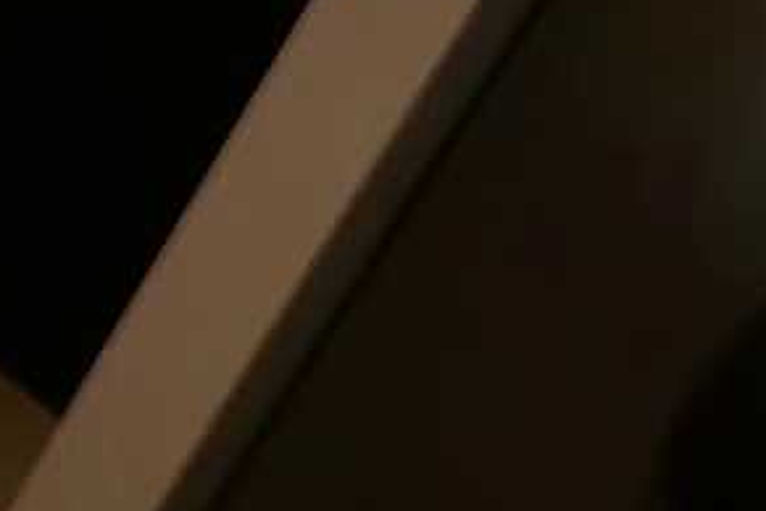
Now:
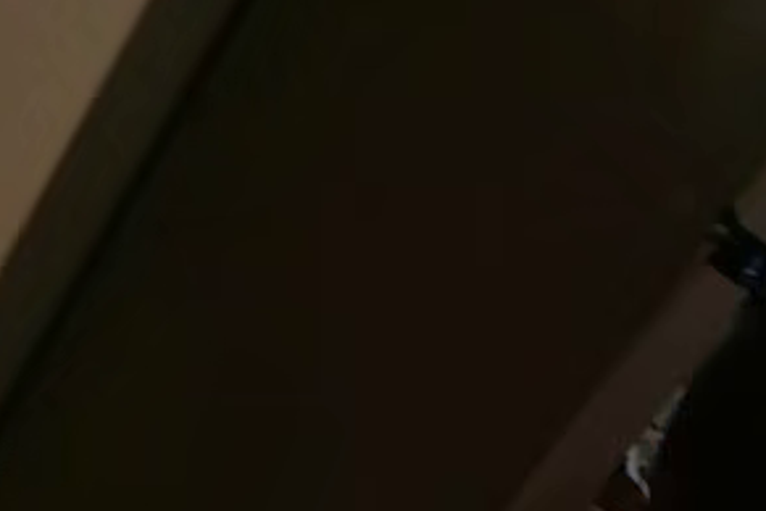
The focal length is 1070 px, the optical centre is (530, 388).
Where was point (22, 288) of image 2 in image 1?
[205, 470]
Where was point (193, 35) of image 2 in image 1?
[359, 257]
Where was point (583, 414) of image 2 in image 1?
out of view
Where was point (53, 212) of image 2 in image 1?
[239, 406]
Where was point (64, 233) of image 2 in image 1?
[242, 422]
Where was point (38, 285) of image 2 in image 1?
[216, 467]
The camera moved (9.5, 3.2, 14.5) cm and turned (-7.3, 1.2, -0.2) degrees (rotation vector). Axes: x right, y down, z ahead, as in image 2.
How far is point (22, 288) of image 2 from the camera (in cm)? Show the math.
In image 1: (205, 470)
Lens distortion: small
Without the rotation = (205, 470) rotated by (7.3, -1.2, 0.2) degrees = (181, 332)
Shift in x = 181 - 22 = 159 px
Pixels from centre = 181 - 530 = -349 px
Depth = (focal length · move right - pixels from centre · move ahead) / shift = (1070 · 9.5 - (-349) · 14.5) / 159 = (10165 - (-5060.5)) / 159 = 15225.5 / 159 = 95.8 cm
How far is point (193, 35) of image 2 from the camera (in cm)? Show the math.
In image 1: (359, 257)
Lens distortion: small
Without the rotation = (359, 257) rotated by (7.3, -1.2, 0.2) degrees = (332, 114)
Shift in x = 332 - 193 = 139 px
Pixels from centre = 332 - 530 = -198 px
Depth = (focal length · move right - pixels from centre · move ahead) / shift = (1070 · 9.5 - (-198) · 14.5) / 139 = (10165 - (-2871)) / 139 = 13036 / 139 = 93.8 cm
